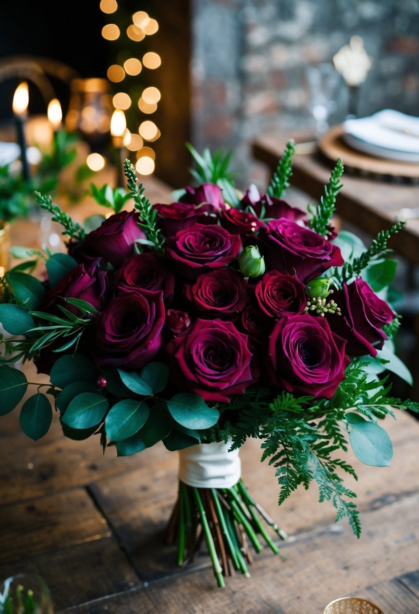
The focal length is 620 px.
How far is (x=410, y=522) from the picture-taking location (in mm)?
841

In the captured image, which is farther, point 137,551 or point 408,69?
point 408,69

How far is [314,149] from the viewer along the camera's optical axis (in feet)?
5.89

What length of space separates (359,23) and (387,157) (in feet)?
5.51

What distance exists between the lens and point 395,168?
1522 mm

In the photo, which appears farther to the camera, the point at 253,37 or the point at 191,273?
the point at 253,37

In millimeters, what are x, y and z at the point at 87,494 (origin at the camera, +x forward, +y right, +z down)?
(889, -173, 267)

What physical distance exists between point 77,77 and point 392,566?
9.68ft

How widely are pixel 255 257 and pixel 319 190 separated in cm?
104

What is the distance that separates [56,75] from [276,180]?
279cm

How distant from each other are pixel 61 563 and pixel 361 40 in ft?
9.30

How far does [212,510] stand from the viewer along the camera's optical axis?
0.74 meters

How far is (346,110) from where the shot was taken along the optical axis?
262 cm

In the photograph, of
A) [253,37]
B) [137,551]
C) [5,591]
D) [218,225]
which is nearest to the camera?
[5,591]

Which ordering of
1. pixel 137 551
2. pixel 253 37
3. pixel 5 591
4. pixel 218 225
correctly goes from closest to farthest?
pixel 5 591
pixel 218 225
pixel 137 551
pixel 253 37

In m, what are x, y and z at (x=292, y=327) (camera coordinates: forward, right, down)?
(0.58, 0.08, 0.02)

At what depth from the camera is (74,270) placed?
66cm

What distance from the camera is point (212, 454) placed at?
70cm

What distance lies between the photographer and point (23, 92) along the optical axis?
1.45m

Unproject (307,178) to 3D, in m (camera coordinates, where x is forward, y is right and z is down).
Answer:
(1.64, 0.26, -0.34)

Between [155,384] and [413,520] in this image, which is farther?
[413,520]

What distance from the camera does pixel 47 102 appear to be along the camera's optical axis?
293 cm

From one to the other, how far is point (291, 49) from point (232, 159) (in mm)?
556
